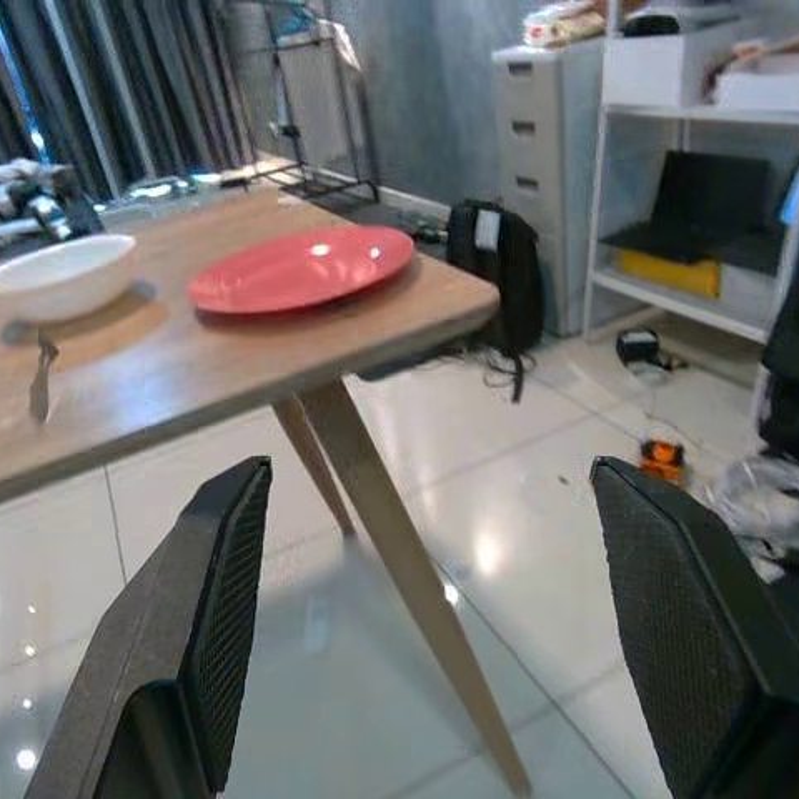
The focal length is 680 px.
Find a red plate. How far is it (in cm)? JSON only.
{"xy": [303, 270], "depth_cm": 59.9}
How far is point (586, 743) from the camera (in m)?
0.856
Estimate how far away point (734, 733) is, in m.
0.068
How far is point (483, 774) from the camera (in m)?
0.843
